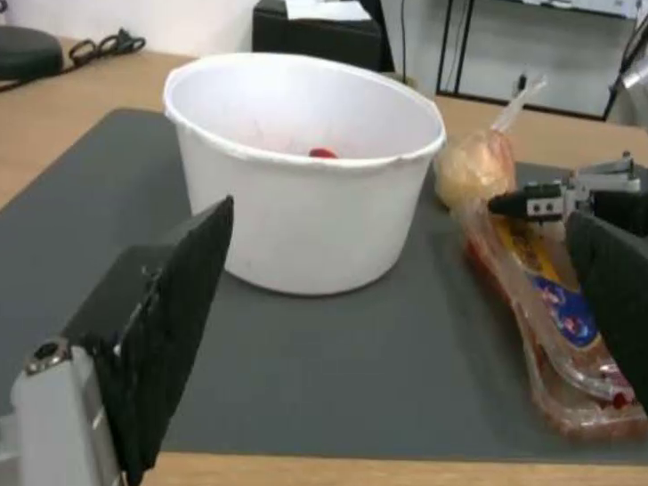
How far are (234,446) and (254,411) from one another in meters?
0.02

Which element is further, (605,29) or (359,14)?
(605,29)

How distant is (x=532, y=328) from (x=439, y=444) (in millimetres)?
91

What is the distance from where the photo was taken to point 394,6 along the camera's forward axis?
2.80 m

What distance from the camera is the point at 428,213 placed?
17.25 inches

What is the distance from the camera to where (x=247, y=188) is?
0.937 ft

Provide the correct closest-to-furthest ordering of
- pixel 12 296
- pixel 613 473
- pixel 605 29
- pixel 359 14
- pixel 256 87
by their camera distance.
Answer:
pixel 613 473
pixel 12 296
pixel 256 87
pixel 359 14
pixel 605 29

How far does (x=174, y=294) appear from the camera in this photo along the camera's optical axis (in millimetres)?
98

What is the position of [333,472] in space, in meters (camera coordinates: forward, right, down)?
(0.228, 0.005, 0.089)

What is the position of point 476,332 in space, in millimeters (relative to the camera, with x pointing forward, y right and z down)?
(311, 113, 49)

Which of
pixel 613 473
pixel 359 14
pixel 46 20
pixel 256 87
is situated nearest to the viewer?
pixel 613 473

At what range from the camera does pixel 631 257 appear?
0.09 meters

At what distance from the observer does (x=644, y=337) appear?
3.42 inches

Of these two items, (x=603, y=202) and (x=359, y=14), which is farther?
(x=359, y=14)

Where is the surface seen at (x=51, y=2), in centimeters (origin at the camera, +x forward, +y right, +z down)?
(79.0, -47.9, -31.9)

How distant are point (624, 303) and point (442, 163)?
0.35m

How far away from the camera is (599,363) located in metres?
0.26

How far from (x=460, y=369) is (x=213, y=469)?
0.16m

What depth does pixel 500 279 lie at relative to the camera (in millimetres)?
307

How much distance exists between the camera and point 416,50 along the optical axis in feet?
9.51

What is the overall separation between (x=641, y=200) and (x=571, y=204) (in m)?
0.05

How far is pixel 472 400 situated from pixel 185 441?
0.17 m

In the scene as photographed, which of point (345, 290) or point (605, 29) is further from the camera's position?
point (605, 29)
